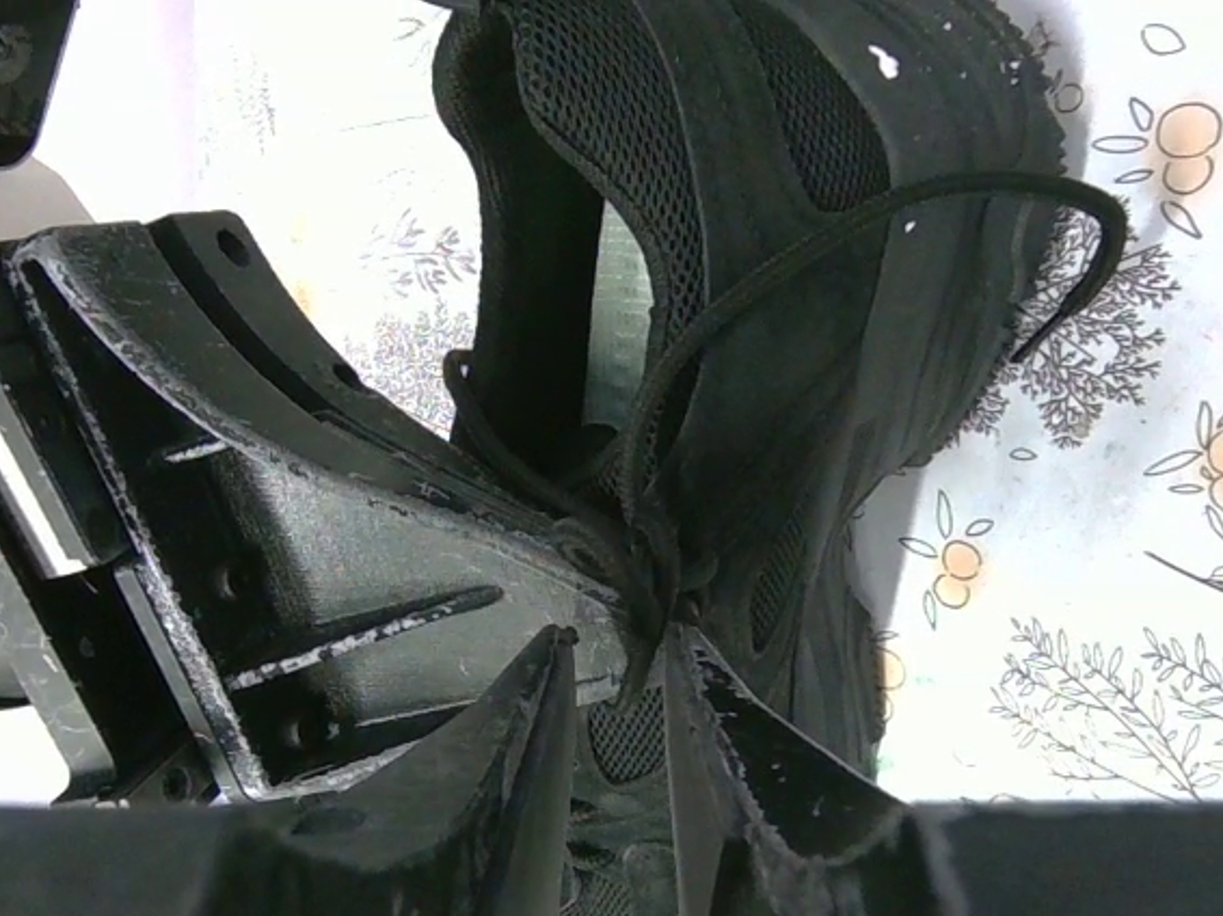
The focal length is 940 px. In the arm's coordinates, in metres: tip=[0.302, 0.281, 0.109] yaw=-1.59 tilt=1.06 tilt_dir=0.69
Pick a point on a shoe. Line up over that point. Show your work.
Shoe: pixel (813, 139)
Spot straight below the gripper: (962, 559)
Offset right in the picture ≈ 0.009 m (as if seen from straight overhead; perspective puts the point's pixel left of the landing spot)
Offset up in the picture ≈ 0.080 m
Picture right, in the arm's axes = (cos(yaw), sin(yaw)) = (cos(-1.59), sin(-1.59)) = (-0.019, -1.000)
Picture up, in the arm's axes = (-sin(yaw), cos(yaw)) = (1.000, -0.019)
Move = offset right × picture right + offset up × picture up = 0.009 × (-0.019, -1.000) + 0.080 × (1.000, -0.019) = (0.080, -0.011) m
Goal = tip + move = (0.302, 0.281) + (0.080, -0.011) = (0.382, 0.270) m
Distance to move = √(0.080² + (-0.011)²) = 0.081 m
Already lined up (within 0.02 m)? 0.081 ≥ 0.02, so no
